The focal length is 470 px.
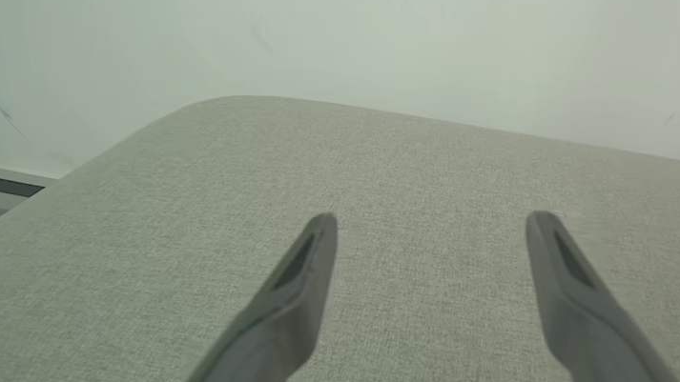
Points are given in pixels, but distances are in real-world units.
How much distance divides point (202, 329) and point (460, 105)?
1.673 feet

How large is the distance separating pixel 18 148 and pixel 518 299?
93.2 centimetres

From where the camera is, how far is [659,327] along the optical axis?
22.6cm

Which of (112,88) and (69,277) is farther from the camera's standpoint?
(112,88)

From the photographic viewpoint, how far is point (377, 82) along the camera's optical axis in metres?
0.670

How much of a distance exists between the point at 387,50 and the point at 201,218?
41.5 cm

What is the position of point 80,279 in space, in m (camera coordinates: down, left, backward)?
(0.051, 0.145, -0.285)

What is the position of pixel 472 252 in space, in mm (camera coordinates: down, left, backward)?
(39, -83, -282)

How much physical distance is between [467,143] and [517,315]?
0.742ft

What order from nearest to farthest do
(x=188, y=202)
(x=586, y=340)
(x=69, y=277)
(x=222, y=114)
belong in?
(x=586, y=340) → (x=69, y=277) → (x=188, y=202) → (x=222, y=114)

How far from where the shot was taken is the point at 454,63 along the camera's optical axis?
628mm

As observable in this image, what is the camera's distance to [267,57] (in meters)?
0.697

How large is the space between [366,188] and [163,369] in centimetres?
18.1

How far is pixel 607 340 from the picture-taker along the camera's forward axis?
0.218ft

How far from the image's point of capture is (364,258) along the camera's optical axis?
11.11 inches

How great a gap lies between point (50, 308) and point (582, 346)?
27.8 centimetres

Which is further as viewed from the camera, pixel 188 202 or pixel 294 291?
pixel 188 202

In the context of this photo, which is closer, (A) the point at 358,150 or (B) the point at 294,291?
(B) the point at 294,291

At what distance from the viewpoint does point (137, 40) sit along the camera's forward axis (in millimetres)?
741

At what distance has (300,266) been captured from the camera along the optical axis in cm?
9.4

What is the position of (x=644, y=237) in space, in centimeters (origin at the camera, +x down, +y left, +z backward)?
(3.2, -21.3, -29.2)

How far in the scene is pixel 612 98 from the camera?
586 mm

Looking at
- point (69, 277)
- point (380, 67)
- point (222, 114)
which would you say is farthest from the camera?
point (380, 67)
